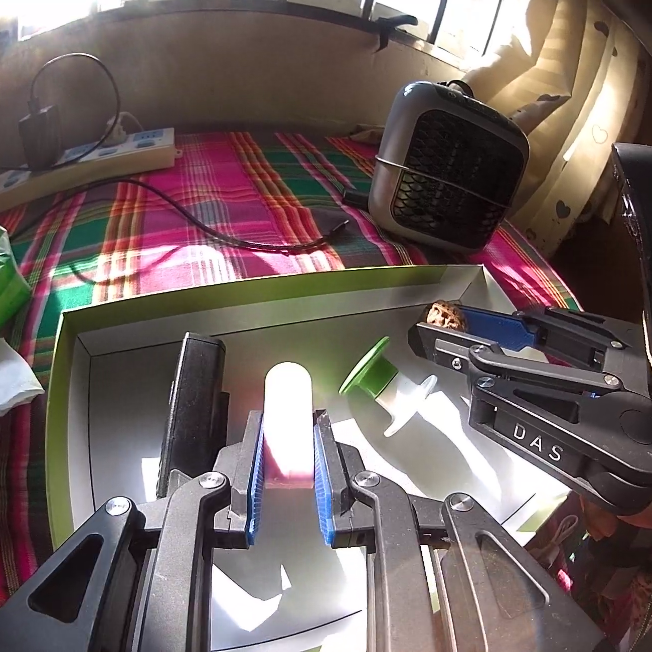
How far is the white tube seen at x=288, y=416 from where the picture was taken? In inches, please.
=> Maybe 4.3 in.
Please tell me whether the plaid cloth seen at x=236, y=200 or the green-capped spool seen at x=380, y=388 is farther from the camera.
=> Looks like the plaid cloth.
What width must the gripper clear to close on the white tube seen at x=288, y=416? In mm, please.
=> About 18 mm.
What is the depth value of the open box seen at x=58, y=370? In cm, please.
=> Somewhere near 9.6 cm.
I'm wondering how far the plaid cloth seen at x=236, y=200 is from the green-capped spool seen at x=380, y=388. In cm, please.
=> Close to 19.3 cm.
